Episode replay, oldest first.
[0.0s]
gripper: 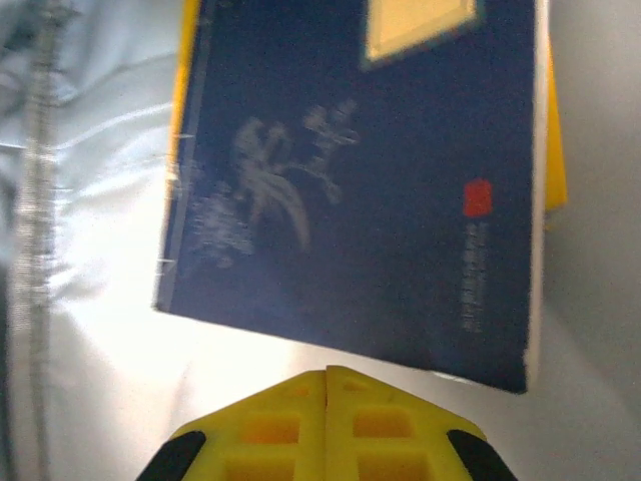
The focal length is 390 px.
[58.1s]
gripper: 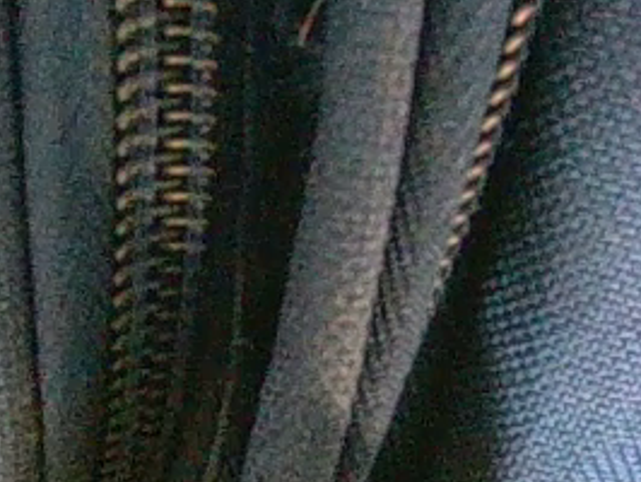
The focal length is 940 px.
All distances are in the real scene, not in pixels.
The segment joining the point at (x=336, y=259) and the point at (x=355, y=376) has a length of 9 millimeters.
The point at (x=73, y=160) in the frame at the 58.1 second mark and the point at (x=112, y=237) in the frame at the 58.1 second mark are 7 millimeters apart.
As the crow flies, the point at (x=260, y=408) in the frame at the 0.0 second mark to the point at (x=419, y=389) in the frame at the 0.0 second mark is 71 millimeters.
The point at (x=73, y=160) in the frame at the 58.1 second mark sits 65 millimeters from the camera.
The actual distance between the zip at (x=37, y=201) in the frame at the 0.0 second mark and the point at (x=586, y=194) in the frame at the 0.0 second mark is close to 246 millimeters.
